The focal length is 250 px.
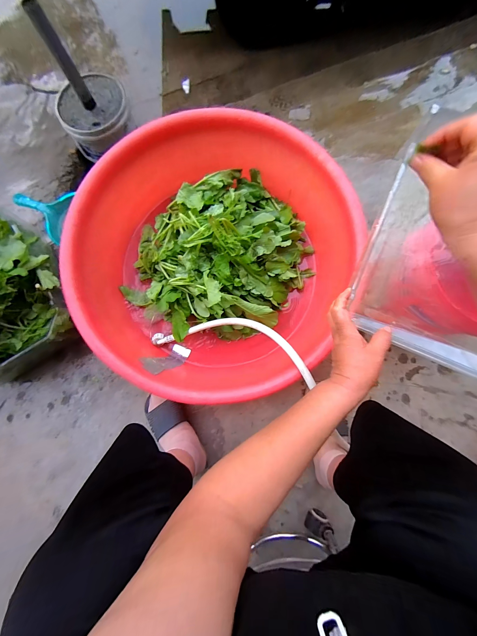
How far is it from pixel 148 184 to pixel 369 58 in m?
1.333

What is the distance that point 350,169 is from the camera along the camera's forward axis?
794 mm

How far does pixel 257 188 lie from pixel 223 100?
0.975 meters

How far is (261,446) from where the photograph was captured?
1.045ft

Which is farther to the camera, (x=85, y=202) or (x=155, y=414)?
(x=155, y=414)

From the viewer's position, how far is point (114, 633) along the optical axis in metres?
0.167

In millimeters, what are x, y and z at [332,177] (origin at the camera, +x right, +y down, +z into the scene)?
(213, -319, 561)

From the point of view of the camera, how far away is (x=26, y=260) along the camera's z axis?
0.576m

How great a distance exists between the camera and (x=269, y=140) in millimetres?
629

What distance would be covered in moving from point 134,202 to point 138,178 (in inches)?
2.48

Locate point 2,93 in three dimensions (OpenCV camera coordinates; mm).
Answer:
(-1140, -1085, 1194)

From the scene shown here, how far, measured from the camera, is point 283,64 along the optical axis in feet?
4.994

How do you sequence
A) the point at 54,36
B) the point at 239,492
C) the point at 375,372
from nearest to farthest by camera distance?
1. the point at 239,492
2. the point at 375,372
3. the point at 54,36

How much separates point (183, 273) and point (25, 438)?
2.197ft

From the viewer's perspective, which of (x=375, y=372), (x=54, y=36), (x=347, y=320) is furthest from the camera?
(x=54, y=36)

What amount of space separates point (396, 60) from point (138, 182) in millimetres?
1459

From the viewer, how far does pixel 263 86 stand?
1519 mm

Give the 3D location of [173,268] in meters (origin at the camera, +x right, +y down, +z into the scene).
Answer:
(-0.167, -0.127, 0.638)

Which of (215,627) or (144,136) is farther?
(144,136)

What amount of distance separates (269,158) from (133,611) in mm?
838

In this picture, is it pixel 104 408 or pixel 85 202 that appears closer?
pixel 85 202

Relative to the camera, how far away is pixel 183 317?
64.0 cm

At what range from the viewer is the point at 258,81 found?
1503 millimetres
